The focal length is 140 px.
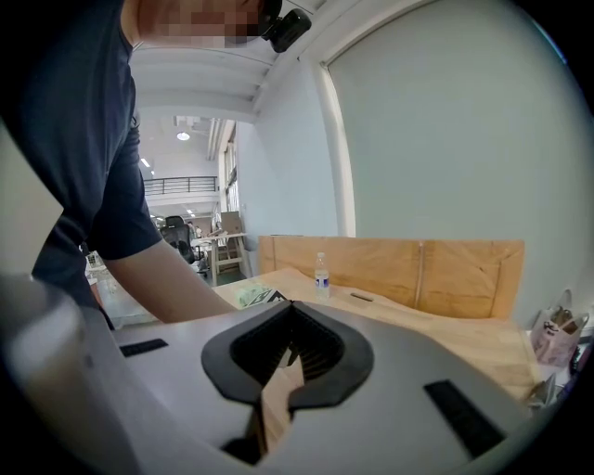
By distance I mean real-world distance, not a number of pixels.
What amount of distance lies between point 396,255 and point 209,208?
24.071 feet

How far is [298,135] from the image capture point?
3.357ft

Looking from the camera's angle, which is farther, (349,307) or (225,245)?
(225,245)

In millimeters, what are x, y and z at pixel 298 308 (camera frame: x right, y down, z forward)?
(1, 53, 95)

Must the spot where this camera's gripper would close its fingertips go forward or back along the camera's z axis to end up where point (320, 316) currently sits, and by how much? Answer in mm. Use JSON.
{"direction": "back", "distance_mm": 24}

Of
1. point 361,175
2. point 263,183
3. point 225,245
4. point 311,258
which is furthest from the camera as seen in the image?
point 225,245

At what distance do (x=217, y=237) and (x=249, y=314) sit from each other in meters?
2.301

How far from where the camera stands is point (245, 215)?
2402 millimetres

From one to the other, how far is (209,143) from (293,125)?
6.041 meters

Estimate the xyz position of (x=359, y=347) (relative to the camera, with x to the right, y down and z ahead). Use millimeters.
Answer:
(30, 53, 52)

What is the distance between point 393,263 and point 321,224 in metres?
0.523

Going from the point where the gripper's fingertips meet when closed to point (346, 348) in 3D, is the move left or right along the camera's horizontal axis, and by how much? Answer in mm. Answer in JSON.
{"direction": "right", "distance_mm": 30}

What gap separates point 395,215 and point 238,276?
2.377 meters

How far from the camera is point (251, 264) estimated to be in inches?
78.94

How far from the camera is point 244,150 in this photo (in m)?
2.213

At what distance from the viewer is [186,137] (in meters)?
4.208

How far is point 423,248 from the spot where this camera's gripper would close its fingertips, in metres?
0.604

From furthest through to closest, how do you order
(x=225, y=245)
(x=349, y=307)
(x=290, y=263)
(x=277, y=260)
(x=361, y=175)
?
1. (x=225, y=245)
2. (x=277, y=260)
3. (x=290, y=263)
4. (x=361, y=175)
5. (x=349, y=307)

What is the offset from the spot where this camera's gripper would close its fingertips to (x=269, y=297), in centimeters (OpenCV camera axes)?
(-5.3, 8.5, 19.0)

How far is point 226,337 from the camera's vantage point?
58 mm

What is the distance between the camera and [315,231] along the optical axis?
1013 millimetres

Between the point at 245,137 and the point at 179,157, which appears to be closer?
the point at 245,137

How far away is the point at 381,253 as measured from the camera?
0.585 m

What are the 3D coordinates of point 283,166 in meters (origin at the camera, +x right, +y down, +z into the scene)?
(-0.125, -0.661, 1.260)

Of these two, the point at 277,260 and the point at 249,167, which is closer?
the point at 277,260

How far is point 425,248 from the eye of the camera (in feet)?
1.421

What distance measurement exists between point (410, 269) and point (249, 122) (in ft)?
8.383
